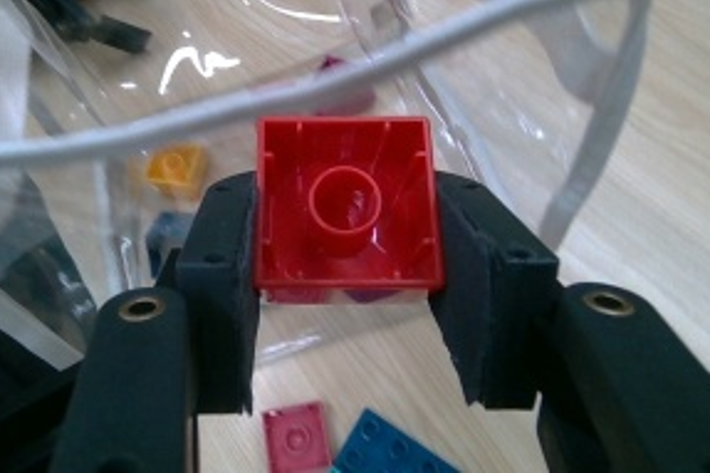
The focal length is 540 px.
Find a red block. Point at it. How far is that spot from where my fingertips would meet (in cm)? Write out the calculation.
Where the fingertips would meet: at (338, 207), depth: about 11.2 cm
Red block: at (345, 246), depth: about 9.5 cm
Ahead = object depth - fingertip depth = 9.5 - 11.2 = -1.7 cm
Right of the fingertips: about 0.0 cm
Down from the fingertips: about 0.6 cm
Straight-line distance = sqrt(ahead^2 + right^2 + down^2) = sqrt((-1.7)^2 + 0.0^2 + 0.6^2) = 1.8 cm
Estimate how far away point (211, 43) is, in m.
0.426
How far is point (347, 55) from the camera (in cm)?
39.5
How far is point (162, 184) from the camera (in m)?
0.347
